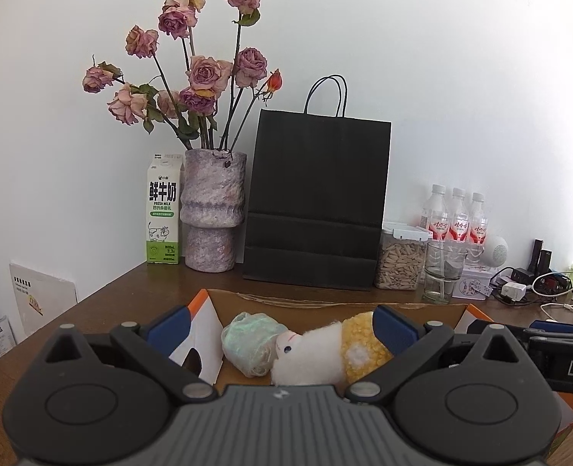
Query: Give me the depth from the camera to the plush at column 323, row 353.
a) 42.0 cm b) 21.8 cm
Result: b) 21.8 cm
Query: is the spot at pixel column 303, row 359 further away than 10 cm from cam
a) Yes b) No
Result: a) Yes
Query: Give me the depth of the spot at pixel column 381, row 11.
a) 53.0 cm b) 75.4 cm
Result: a) 53.0 cm
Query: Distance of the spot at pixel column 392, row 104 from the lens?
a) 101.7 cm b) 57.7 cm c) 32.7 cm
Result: b) 57.7 cm
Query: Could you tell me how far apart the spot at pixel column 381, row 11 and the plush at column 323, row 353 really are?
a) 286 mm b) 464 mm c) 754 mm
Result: c) 754 mm
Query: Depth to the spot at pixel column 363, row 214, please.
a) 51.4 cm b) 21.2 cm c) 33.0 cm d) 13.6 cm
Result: a) 51.4 cm
